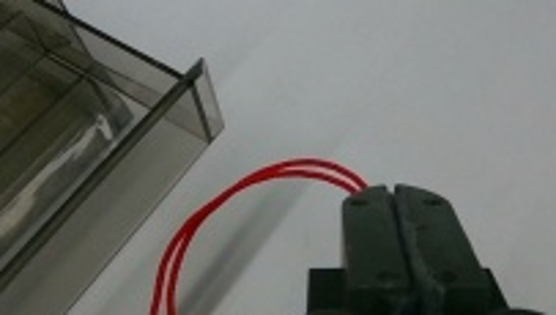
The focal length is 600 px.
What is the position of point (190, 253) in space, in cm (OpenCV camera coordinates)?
(-2.8, 3.2, 20.0)

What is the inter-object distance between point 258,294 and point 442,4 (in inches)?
5.66

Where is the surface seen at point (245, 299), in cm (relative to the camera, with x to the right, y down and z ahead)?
(-1.0, 4.5, 18.8)

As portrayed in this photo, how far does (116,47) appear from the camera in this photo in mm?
164

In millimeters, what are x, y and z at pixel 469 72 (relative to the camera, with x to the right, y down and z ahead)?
(74, -33, 225)

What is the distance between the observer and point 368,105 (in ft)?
0.732

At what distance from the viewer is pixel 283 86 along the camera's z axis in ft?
0.770

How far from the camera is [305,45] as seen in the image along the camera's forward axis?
0.245m

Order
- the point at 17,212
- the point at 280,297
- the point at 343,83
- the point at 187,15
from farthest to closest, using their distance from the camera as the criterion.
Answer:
1. the point at 187,15
2. the point at 343,83
3. the point at 17,212
4. the point at 280,297

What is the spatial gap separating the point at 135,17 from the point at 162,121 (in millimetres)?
133

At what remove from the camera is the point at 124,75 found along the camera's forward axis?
17.8 cm

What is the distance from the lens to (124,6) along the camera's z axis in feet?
0.896

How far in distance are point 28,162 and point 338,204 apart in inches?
4.07

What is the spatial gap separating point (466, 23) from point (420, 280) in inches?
7.31

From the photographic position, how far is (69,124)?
0.699ft

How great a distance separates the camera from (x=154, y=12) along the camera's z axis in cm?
26.8

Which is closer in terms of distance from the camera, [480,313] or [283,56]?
[480,313]

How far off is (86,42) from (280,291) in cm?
9.3

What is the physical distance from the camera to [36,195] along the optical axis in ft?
0.697

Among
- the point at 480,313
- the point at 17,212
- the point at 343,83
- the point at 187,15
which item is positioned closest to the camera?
the point at 480,313

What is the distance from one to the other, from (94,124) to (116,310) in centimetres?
6.8

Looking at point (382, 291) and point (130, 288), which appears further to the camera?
point (130, 288)

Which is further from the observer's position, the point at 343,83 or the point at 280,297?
the point at 343,83
